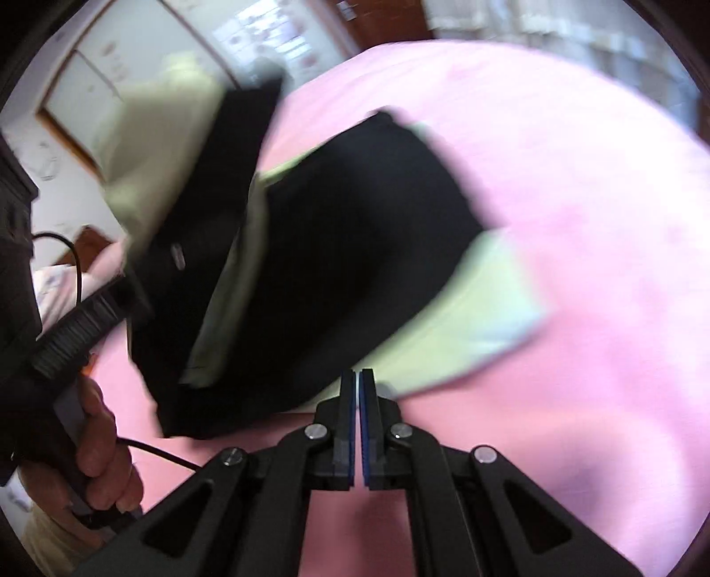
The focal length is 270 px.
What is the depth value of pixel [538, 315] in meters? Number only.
0.113
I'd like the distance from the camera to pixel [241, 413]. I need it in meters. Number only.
0.165
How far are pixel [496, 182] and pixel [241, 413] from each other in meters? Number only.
0.240
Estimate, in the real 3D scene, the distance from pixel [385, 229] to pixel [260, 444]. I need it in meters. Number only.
0.167
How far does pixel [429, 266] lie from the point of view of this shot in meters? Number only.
0.148
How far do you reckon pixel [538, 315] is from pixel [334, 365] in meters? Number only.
0.114
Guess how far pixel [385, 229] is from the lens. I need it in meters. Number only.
0.171
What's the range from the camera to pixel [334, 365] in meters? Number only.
0.152
